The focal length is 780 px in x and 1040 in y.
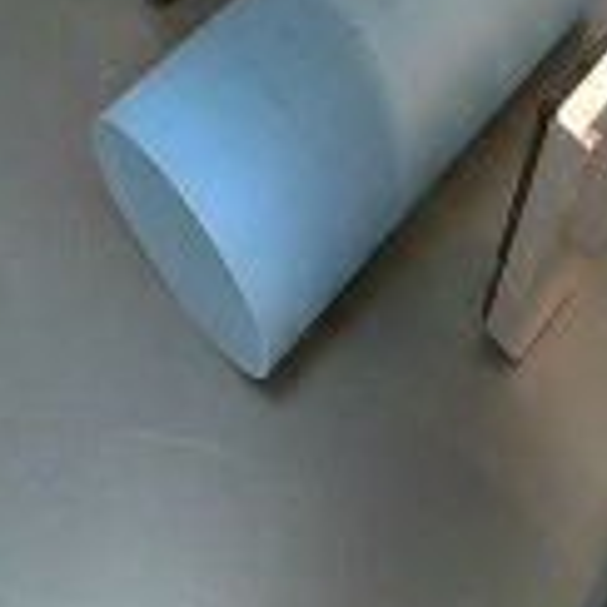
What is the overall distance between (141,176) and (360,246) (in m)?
0.035

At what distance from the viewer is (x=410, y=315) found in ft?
0.444

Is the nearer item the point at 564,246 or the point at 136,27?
the point at 564,246

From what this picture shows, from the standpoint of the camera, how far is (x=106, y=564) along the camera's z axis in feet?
0.385

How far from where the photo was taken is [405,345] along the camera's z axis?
0.436 ft

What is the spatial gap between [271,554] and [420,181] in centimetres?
5.1

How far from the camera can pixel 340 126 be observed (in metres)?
0.118

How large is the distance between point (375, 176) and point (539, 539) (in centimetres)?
4.8

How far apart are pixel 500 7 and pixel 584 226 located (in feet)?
0.116

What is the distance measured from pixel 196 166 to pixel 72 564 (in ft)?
0.160

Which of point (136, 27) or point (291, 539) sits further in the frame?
point (136, 27)

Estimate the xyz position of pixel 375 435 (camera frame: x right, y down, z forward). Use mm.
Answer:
(12, 16, 126)

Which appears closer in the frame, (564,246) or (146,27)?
(564,246)

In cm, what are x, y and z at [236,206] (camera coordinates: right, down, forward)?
(-1.0, -1.0, 11.1)

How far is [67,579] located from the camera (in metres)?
0.116

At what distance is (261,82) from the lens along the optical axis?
4.64 inches

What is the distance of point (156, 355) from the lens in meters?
0.131

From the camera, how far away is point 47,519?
120 mm

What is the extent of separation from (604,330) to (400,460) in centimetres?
4.0

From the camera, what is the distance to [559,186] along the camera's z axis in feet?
0.367

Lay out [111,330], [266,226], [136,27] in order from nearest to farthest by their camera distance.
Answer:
[266,226] → [111,330] → [136,27]

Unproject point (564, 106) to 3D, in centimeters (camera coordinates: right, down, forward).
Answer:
(3.6, -2.0, 10.7)

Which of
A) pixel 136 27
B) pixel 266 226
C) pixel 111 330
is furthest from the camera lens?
pixel 136 27
